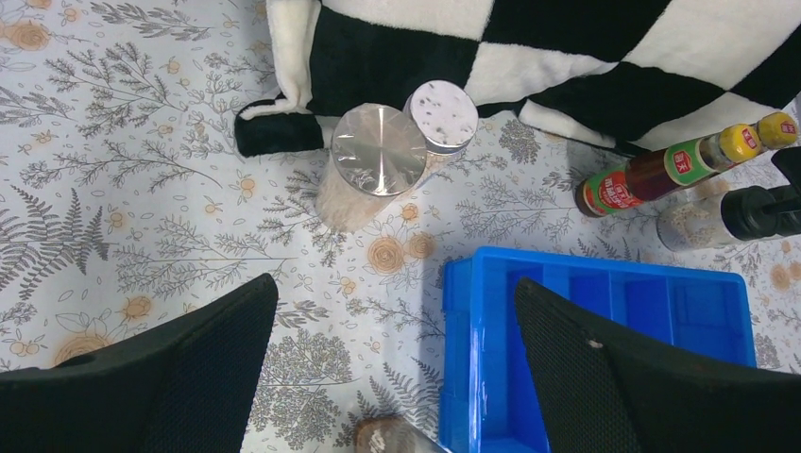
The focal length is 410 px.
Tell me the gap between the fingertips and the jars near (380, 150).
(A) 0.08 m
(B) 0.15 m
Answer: B
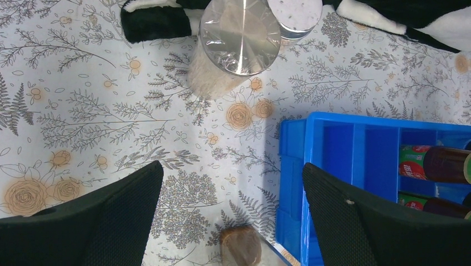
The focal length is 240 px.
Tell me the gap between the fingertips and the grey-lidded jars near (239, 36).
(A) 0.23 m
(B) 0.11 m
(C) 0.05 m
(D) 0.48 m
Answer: B
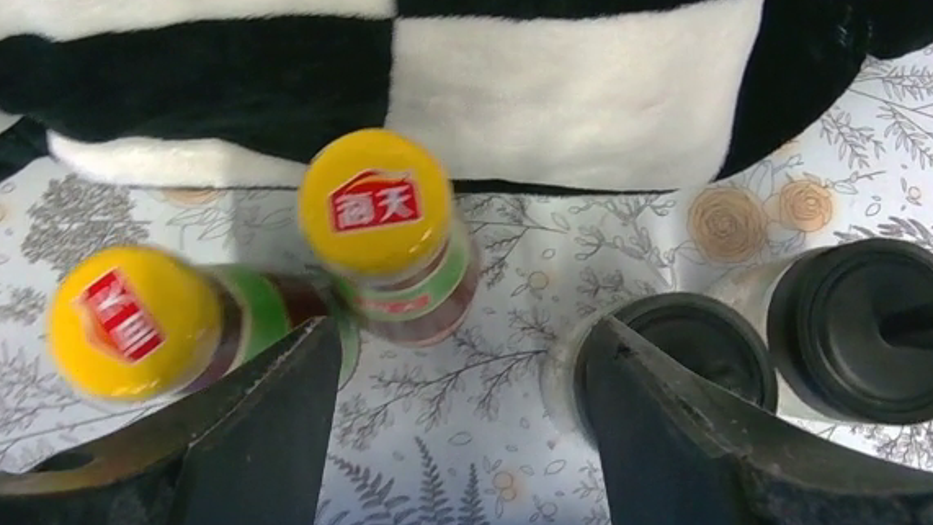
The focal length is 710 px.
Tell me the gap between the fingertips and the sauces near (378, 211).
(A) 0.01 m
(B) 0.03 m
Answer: B
